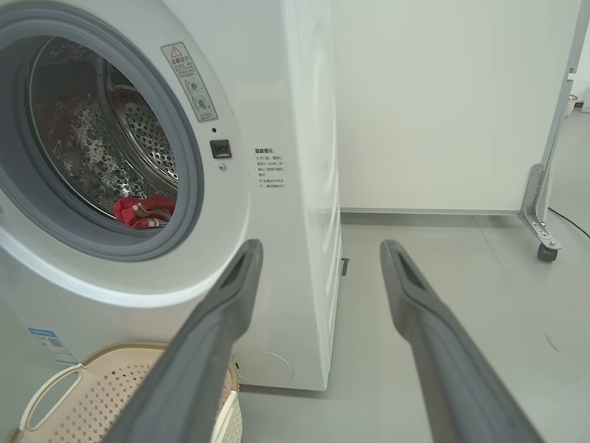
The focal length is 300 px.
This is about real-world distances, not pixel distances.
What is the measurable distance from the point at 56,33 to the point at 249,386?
0.598m

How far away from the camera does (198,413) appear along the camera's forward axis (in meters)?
0.060

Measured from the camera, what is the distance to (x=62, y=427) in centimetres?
43.5

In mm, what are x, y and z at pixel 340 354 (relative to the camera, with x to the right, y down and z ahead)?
(96, 284, 627)

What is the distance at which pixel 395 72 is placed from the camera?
0.810 m

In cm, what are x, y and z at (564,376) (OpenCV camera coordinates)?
(52.2, 29.9, 52.2)

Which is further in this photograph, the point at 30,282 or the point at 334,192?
the point at 334,192

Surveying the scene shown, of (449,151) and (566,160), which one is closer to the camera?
(449,151)

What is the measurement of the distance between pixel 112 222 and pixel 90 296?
0.128m

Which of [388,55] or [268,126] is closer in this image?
[268,126]

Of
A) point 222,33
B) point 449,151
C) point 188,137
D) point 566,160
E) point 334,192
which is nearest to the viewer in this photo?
point 222,33

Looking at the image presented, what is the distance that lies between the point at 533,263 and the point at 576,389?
414mm

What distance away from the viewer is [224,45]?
289mm

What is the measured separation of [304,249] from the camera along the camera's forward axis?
383mm

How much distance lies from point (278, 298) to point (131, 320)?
0.270m

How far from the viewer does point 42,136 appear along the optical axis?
0.498 m

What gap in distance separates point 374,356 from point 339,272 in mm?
269

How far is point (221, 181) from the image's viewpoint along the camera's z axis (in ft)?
1.229

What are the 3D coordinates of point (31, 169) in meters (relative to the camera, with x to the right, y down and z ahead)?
(-0.398, -0.078, 0.469)

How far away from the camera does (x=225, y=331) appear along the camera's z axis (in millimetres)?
81

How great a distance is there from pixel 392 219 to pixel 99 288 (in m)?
0.932

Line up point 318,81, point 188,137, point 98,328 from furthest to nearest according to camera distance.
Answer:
point 98,328 → point 318,81 → point 188,137

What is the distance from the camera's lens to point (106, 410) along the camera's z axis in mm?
508
